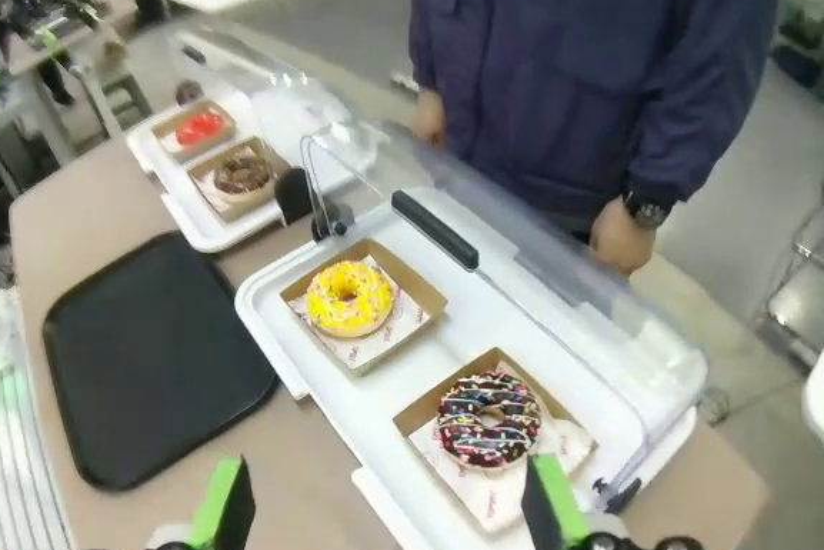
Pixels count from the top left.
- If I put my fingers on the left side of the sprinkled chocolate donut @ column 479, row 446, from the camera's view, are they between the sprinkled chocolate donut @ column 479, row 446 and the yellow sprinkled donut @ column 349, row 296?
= yes
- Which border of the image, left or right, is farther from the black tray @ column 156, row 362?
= right
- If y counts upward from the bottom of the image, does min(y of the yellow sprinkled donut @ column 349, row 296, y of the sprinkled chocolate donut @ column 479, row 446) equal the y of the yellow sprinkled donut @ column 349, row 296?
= no
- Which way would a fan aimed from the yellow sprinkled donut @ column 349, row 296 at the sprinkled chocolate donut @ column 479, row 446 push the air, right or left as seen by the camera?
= right
